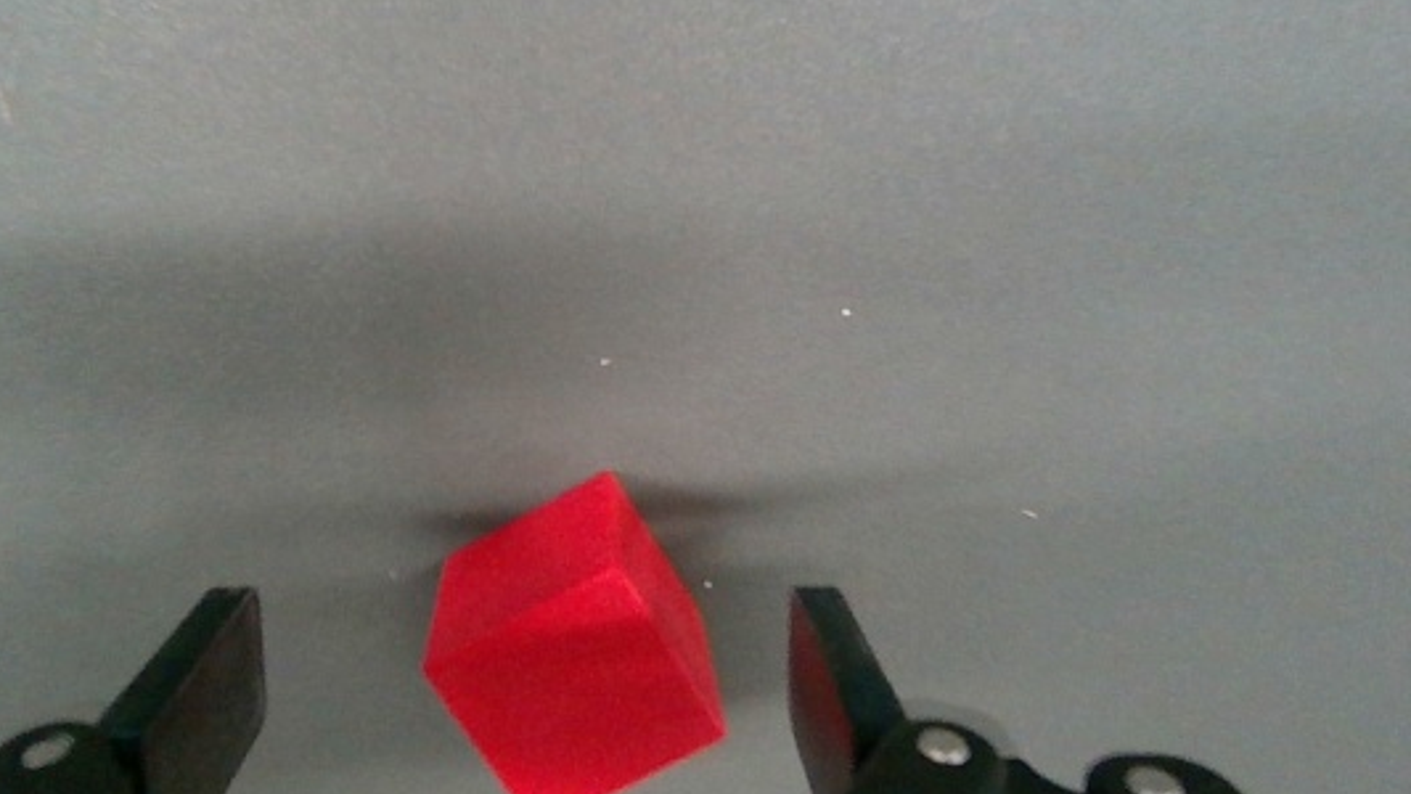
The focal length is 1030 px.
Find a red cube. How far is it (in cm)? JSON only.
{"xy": [573, 684], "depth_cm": 14.6}
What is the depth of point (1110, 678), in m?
0.19
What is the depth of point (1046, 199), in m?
0.17
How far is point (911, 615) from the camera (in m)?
0.19
